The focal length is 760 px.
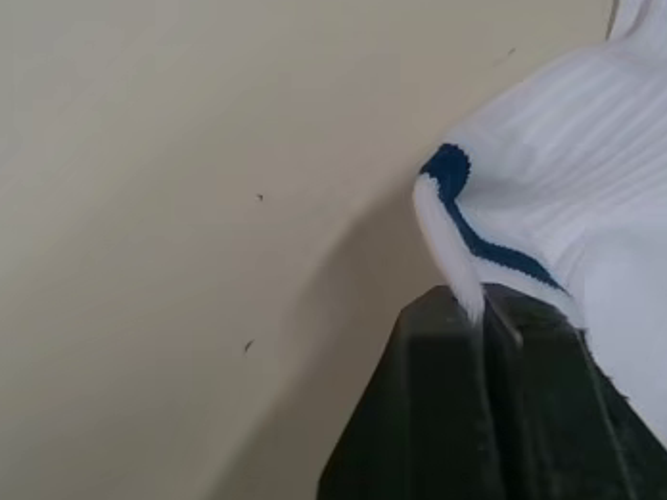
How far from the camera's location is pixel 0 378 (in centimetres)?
11.9

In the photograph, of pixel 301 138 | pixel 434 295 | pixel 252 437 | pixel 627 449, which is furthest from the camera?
pixel 301 138

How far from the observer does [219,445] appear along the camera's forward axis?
120 mm

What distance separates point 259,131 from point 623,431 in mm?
105

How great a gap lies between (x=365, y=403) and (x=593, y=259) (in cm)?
7.0

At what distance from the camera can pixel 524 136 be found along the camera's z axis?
14.0 centimetres

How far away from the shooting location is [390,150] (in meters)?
0.155

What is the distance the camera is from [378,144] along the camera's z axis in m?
0.156

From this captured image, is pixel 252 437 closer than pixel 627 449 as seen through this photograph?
No

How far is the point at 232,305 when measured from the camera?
132 millimetres

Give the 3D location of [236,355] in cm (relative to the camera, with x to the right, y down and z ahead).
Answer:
(-1.6, 1.7, 12.8)

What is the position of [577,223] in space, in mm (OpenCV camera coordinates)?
(43, -5, 131)

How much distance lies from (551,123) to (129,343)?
8.6 cm

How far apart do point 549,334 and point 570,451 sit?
0.62 inches

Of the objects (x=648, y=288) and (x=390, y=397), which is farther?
(x=648, y=288)

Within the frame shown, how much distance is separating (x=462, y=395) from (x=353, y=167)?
89 millimetres

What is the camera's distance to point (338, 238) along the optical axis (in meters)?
0.142

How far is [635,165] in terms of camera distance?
145mm

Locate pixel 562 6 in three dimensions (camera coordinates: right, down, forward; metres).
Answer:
(0.063, -0.068, 0.205)

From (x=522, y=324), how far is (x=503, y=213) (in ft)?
0.172

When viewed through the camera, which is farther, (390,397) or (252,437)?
(252,437)

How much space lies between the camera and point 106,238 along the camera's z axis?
135mm

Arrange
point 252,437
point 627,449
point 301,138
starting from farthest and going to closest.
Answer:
point 301,138
point 252,437
point 627,449
